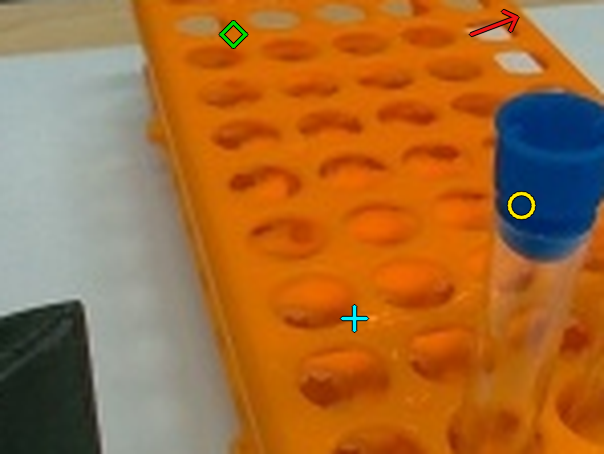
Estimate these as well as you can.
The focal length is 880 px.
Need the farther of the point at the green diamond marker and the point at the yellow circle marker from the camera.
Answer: the point at the green diamond marker
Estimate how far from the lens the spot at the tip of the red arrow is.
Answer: 301 millimetres
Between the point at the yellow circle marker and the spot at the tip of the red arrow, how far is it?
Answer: 202 millimetres
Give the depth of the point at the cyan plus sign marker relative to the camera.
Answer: 184 millimetres
